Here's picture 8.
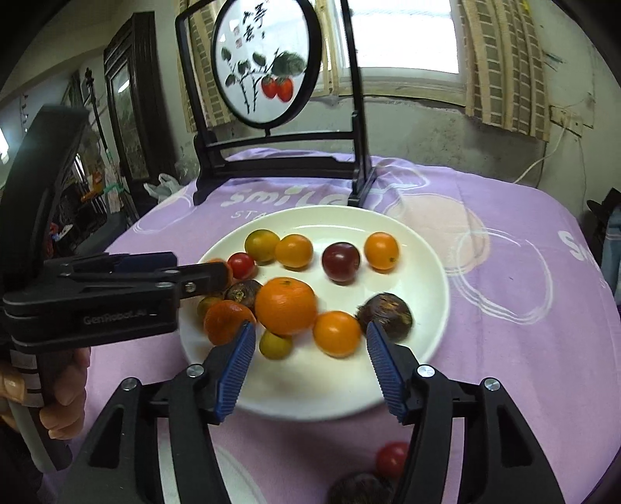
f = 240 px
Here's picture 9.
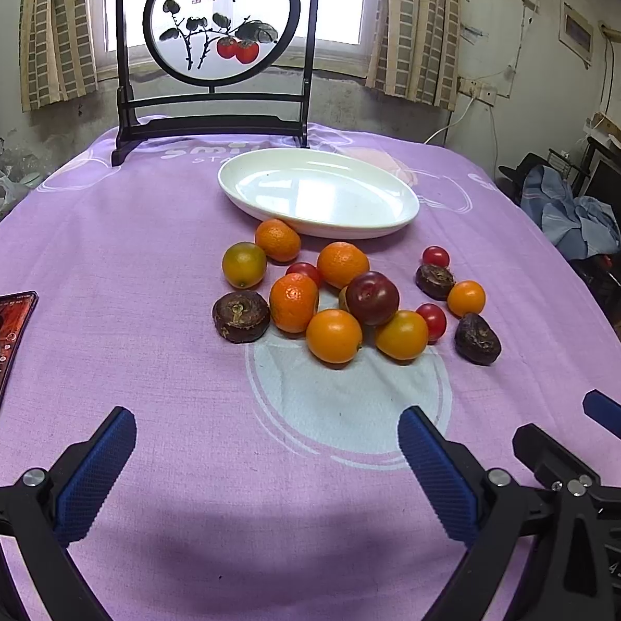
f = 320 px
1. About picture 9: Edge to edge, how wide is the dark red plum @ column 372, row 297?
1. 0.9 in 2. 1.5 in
2
